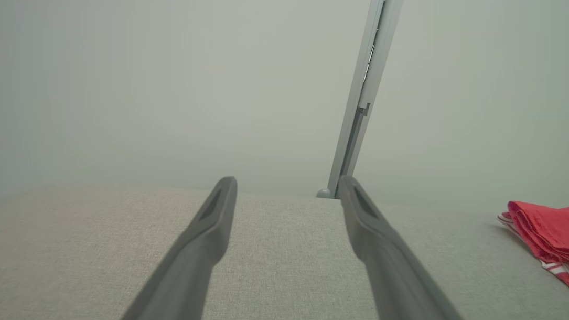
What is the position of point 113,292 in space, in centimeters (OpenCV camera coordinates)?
(-15.3, 11.9, 22.7)

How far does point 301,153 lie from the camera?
699 millimetres

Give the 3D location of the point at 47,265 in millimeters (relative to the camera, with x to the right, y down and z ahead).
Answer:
(-233, 103, 247)

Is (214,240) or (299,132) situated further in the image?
(299,132)

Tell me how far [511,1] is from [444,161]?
43.7cm

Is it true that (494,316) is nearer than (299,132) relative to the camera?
Yes

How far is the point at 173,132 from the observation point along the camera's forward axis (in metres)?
0.640

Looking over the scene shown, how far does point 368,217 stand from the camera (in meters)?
0.081

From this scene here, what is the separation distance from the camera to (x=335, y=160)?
2.360 feet

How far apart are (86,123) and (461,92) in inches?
37.60

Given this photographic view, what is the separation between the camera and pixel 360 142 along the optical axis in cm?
70.5

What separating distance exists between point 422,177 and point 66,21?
37.65 inches

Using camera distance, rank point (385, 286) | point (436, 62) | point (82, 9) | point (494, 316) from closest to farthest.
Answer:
point (385, 286) → point (494, 316) → point (82, 9) → point (436, 62)

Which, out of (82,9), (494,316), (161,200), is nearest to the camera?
(494,316)

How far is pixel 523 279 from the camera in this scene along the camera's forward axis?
0.301 meters

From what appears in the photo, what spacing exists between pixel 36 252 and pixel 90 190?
13.4 centimetres

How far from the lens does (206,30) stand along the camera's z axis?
0.567 m

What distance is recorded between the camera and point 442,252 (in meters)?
0.336

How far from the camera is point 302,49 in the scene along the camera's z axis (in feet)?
1.983

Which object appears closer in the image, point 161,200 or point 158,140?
point 161,200

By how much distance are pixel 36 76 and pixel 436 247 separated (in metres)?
0.837

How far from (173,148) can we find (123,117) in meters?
0.130

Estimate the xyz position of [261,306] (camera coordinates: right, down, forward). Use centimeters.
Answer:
(-2.1, 13.4, 23.1)
